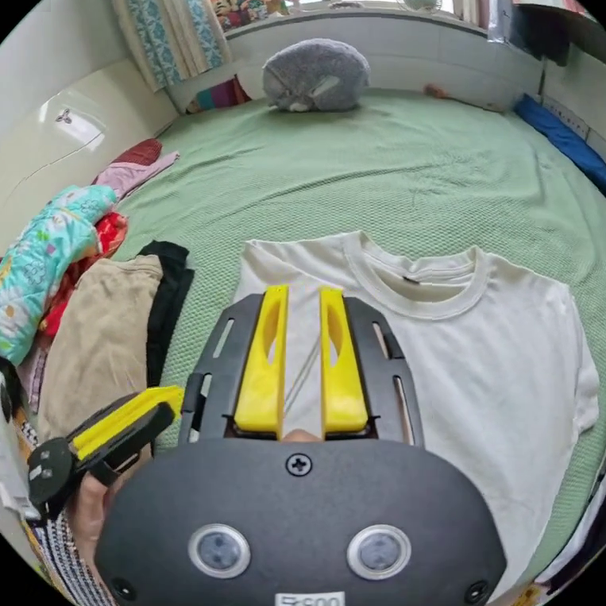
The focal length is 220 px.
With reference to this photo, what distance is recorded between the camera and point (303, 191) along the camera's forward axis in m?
0.344

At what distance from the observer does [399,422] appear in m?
0.058

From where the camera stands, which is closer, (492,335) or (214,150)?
(492,335)

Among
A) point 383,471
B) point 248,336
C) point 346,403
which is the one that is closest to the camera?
point 383,471

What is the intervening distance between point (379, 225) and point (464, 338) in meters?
0.180

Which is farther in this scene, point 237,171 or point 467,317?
point 237,171

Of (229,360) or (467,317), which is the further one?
(467,317)

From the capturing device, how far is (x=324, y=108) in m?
0.566

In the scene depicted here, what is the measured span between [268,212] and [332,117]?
0.497 m

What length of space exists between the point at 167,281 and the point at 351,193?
0.301m

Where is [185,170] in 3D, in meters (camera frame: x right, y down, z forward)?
(-0.331, -0.367, 0.503)

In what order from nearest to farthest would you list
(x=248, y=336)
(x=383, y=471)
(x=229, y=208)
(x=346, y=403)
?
(x=383, y=471), (x=346, y=403), (x=248, y=336), (x=229, y=208)

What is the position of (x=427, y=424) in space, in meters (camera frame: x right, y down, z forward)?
(0.114, 0.112, 0.167)

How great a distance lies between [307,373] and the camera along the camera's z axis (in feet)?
0.700

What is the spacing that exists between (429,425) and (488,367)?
0.279 ft

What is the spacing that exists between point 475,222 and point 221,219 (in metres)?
0.401

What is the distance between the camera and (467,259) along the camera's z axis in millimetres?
228

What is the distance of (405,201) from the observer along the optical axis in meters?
0.293

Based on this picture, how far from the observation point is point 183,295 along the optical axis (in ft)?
0.907

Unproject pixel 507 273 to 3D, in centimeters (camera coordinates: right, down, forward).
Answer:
(25.3, -3.5, 20.2)

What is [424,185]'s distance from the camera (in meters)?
0.311

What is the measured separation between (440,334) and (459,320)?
29mm

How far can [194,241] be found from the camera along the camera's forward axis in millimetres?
336
